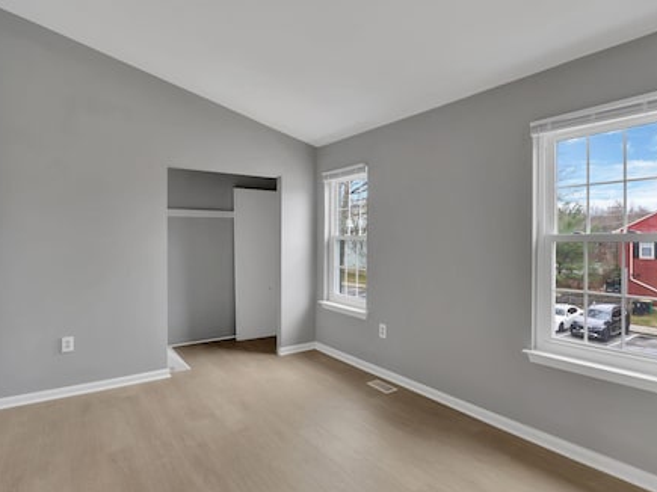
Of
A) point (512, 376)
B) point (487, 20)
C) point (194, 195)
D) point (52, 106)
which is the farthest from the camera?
point (194, 195)

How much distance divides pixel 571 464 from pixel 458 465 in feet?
2.18

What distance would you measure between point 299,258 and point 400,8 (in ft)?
10.1

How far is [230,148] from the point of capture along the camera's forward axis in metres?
4.42

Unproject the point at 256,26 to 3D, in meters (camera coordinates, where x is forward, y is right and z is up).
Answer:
(2.86, -0.49, 1.50)

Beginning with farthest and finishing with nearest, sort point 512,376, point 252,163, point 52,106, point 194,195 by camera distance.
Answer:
1. point 194,195
2. point 252,163
3. point 52,106
4. point 512,376

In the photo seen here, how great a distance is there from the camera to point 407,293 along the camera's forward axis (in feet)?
12.2

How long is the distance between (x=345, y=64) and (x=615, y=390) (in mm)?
2745

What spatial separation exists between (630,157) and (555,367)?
1320 millimetres

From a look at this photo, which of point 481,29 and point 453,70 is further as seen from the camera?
point 453,70

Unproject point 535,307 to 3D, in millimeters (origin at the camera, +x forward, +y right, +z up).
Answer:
(2679, 1366, -400)

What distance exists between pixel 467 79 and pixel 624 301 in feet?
5.79

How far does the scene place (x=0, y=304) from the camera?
11.4ft

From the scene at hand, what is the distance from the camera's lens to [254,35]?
297cm

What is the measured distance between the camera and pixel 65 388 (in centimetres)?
372

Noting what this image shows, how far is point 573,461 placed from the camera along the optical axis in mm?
2433

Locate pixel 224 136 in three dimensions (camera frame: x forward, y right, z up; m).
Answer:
(4.38, -1.06, 1.14)

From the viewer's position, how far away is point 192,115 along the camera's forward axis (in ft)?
13.8

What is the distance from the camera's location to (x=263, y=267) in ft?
18.5

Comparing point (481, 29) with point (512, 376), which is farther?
point (512, 376)

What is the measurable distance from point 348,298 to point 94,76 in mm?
3218

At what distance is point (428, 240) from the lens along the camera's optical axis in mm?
3475
